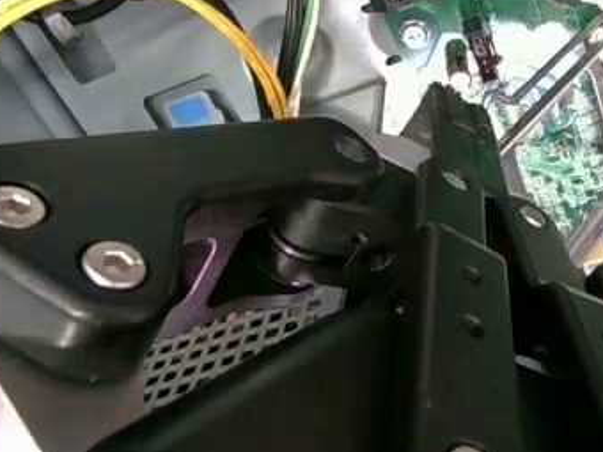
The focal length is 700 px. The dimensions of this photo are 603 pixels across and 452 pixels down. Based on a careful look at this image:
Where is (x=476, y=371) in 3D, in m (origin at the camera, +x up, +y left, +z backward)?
(-0.016, -0.019, -0.076)

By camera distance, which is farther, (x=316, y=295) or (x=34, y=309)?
(x=316, y=295)

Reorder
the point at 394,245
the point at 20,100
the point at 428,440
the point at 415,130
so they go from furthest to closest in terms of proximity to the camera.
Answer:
the point at 20,100, the point at 415,130, the point at 394,245, the point at 428,440

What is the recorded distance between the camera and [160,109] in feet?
0.759

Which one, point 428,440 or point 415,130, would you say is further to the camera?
point 415,130

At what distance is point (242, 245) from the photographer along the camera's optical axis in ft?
0.373

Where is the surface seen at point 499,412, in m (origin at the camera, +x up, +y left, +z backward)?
(-0.019, -0.020, -0.072)

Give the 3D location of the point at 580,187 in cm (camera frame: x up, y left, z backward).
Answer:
(1.2, -8.8, -21.2)

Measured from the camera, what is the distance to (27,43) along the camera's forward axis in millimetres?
225

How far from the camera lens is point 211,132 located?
4.04 inches

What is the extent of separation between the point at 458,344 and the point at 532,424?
1.5cm

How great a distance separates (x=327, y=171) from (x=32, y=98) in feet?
0.506

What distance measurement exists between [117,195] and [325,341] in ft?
0.097

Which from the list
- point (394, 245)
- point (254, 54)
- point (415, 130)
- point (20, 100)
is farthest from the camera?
point (20, 100)

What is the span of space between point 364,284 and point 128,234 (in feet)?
0.142

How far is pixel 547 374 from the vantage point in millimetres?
92

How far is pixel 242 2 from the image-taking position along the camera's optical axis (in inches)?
8.08

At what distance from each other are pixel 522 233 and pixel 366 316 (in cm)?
4.2

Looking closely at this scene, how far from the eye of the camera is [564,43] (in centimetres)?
18.6

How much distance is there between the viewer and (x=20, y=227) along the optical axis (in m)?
0.076

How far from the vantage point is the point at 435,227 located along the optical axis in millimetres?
99

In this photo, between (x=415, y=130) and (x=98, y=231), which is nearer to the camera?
(x=98, y=231)

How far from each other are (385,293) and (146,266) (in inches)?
1.46
